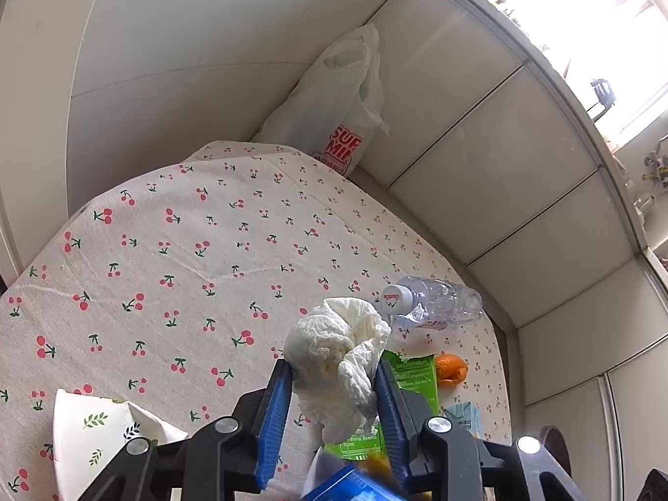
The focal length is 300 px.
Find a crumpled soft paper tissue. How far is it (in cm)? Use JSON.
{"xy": [338, 358], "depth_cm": 10.9}
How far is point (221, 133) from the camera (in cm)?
54.5
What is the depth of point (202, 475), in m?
0.057
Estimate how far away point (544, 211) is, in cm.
76.7
